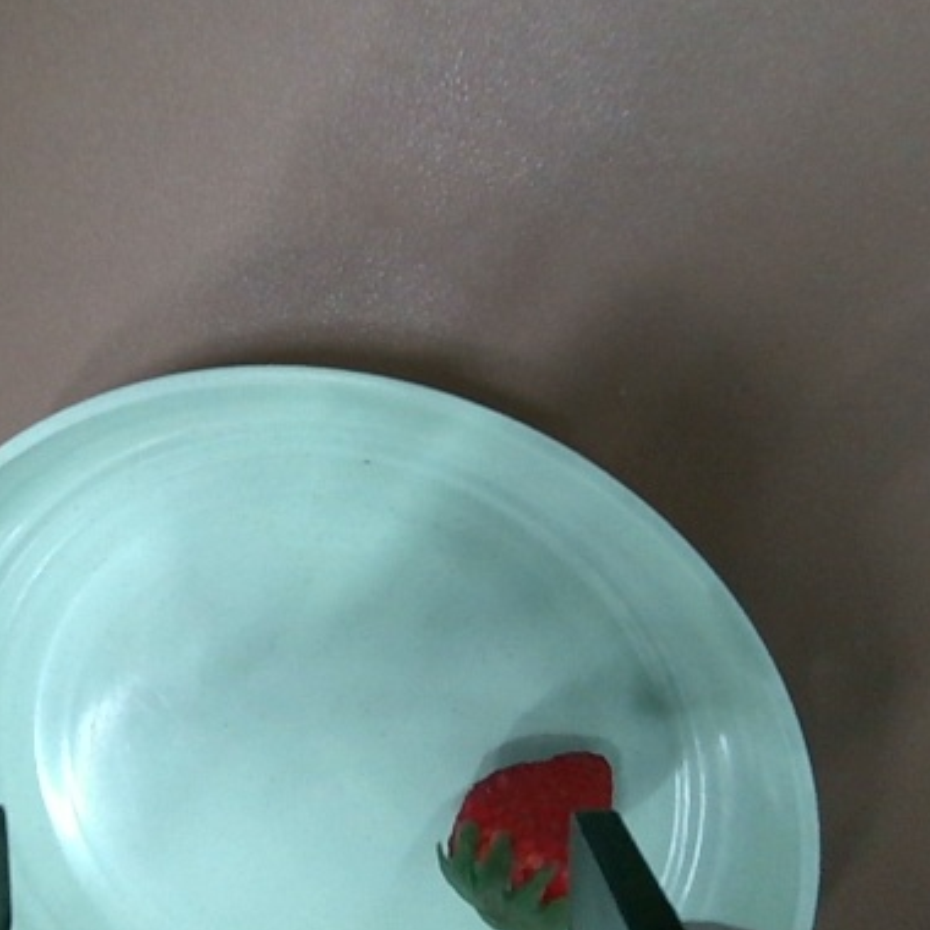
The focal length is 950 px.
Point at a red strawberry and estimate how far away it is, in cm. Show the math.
Pixel: (505, 862)
Opposite edges: (489, 923), (548, 759)
Apparent size = sqrt((548 - 489)^2 + (923 - 759)^2) = 174 px
Actual size: about 3.4 cm
Depth = focal length * actual size / apparent size = 950 * 3.4 / 174 = 18.6 cm
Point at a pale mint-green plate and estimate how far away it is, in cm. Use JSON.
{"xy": [233, 617], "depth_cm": 20.0}
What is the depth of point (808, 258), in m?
0.17
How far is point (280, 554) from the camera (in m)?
0.20
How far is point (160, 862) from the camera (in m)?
0.22
